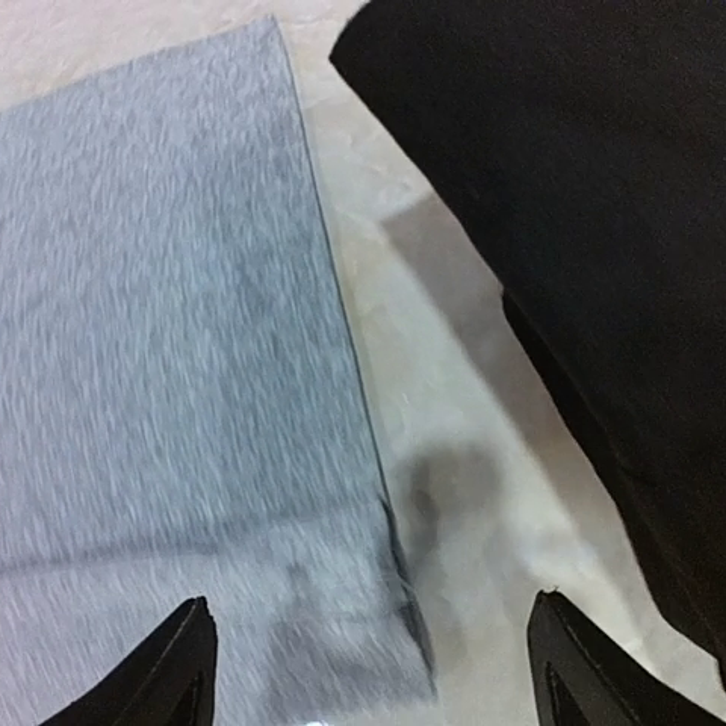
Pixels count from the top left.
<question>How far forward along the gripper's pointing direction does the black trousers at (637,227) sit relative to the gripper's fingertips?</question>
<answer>It's 0.024m.</answer>
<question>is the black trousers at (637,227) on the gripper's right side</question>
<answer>yes</answer>
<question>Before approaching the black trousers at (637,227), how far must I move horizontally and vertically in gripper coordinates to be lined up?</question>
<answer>Go 0.049m right and 0.074m up.</answer>
